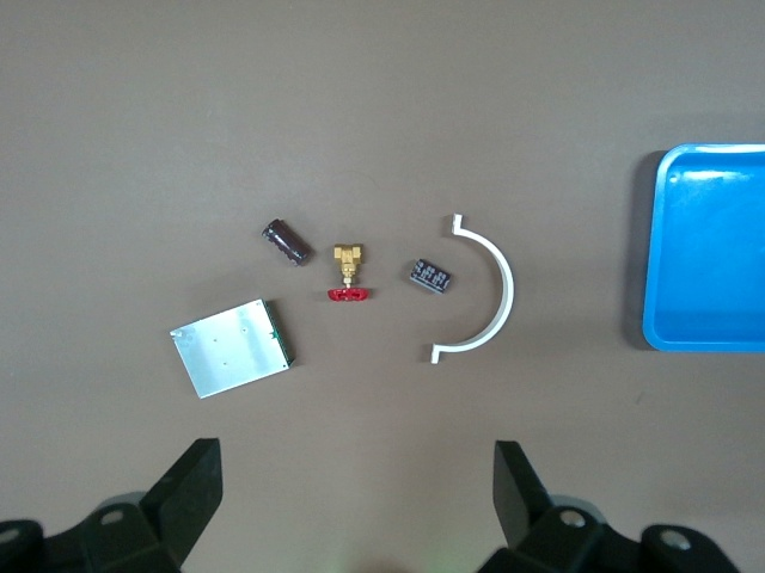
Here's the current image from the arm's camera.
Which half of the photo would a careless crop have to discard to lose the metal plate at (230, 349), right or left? left
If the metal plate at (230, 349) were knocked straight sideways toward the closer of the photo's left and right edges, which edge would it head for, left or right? left
